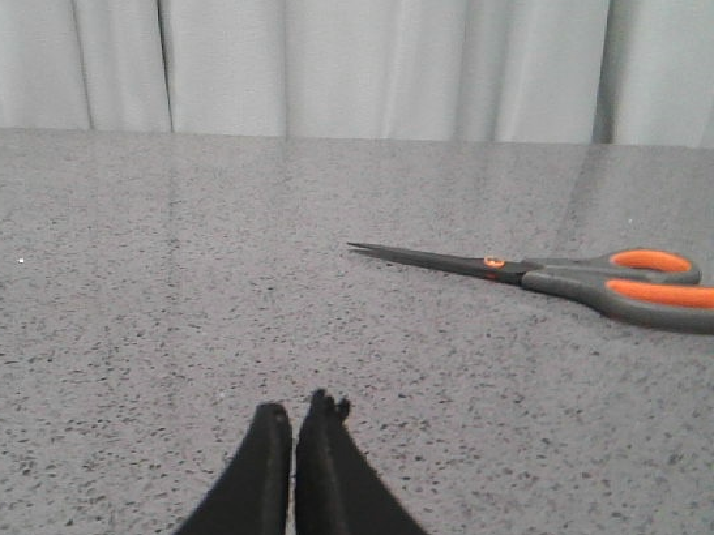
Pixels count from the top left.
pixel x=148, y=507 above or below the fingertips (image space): below
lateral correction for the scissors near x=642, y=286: right
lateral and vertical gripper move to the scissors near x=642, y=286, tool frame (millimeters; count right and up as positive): (173, -49)
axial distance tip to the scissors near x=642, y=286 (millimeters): 196
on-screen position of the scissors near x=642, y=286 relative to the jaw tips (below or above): above
